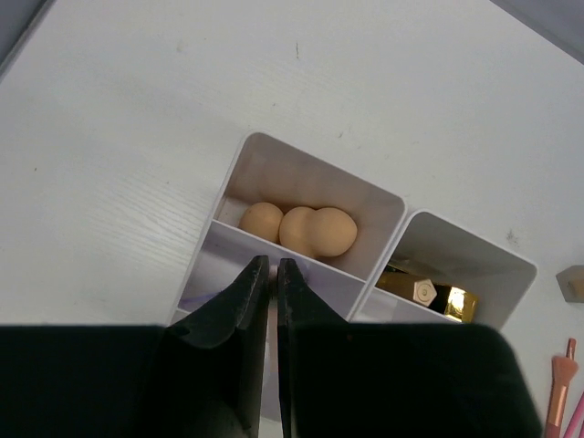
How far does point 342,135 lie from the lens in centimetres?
33.6

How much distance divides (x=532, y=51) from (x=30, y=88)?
1.697 feet

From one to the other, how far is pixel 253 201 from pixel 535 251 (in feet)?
1.023

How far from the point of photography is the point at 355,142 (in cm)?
33.9

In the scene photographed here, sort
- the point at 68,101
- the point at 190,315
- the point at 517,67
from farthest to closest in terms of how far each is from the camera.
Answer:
the point at 517,67, the point at 68,101, the point at 190,315

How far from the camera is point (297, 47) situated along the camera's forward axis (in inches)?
13.22

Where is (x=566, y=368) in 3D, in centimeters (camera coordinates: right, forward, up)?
(28.3, 36.0, -14.7)

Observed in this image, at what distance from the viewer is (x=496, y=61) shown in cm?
39.9

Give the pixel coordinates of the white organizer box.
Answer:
(315,169)

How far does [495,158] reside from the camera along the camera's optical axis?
1.251ft

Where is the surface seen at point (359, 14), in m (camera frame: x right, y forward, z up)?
(0.072, 0.359, 0.214)

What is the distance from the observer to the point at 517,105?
39.9 centimetres

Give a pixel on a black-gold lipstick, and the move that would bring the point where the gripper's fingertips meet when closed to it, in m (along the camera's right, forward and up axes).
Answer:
(429, 294), offset (0.092, 0.069, -0.026)

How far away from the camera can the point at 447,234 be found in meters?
0.211

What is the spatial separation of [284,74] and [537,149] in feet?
0.983

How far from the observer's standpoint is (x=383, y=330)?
0.034 meters

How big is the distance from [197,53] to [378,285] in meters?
0.247

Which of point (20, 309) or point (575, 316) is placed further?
point (575, 316)

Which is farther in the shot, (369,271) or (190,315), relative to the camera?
(369,271)
